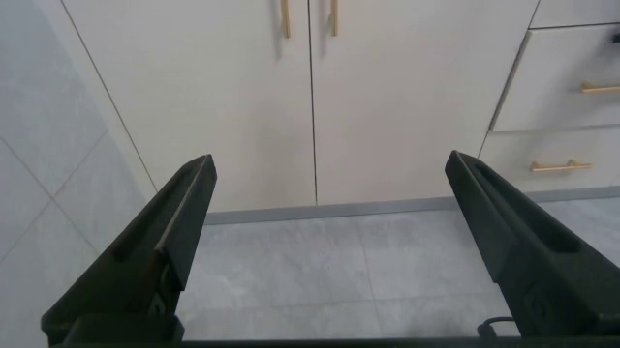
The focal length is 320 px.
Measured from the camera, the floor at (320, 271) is 0.823 meters away.
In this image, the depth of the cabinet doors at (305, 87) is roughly 0.595 meters.
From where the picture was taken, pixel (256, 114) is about 0.630 meters away.
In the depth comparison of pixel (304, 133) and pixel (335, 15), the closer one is pixel (335, 15).
